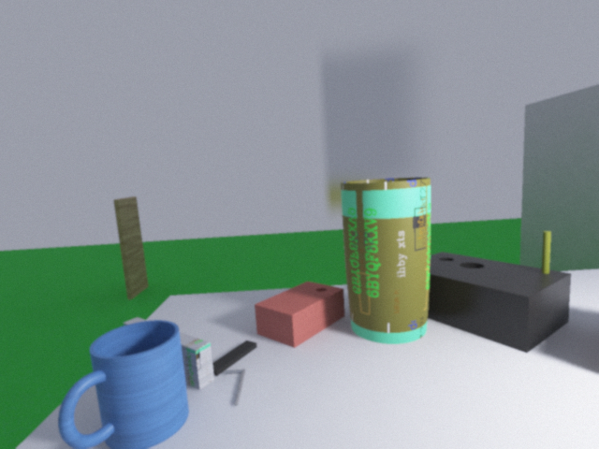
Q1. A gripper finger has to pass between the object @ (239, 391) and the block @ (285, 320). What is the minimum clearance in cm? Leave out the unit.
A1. 7

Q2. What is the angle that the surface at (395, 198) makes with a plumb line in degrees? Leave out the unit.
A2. 0

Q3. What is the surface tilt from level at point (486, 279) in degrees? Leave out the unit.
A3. 0

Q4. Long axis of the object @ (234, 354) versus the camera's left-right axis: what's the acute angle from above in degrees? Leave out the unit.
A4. 58

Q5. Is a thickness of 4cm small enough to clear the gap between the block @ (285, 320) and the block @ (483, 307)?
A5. Yes

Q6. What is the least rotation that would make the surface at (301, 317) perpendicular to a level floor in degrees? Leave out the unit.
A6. 1

